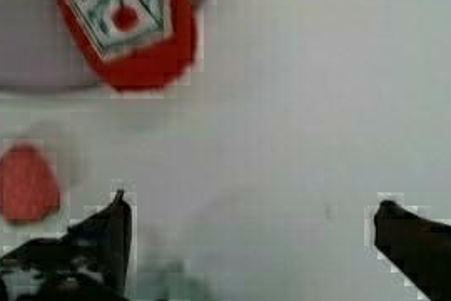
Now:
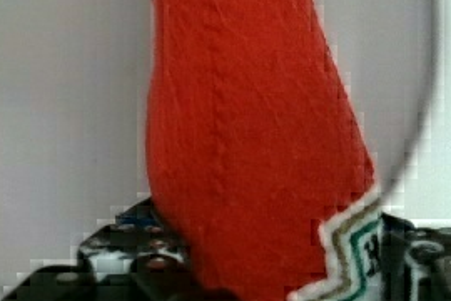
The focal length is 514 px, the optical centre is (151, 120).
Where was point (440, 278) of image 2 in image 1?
on the gripper
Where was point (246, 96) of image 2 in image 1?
out of view
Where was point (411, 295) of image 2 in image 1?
on the gripper
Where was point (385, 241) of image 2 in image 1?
on the gripper
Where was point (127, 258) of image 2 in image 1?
on the gripper
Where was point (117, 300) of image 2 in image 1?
on the gripper
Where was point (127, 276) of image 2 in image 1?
on the gripper
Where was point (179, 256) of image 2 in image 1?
on the gripper
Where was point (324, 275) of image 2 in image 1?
out of view
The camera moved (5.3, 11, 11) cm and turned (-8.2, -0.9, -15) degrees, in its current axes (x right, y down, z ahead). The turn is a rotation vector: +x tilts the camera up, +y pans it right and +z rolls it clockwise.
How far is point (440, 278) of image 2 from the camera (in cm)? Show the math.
Match in image 1: it moves with the camera, so can't triangulate
Depth ≈ 10.9 cm
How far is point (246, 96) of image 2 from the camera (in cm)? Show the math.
Match in image 1: out of view, so can't triangulate
Depth ≈ 14.8 cm
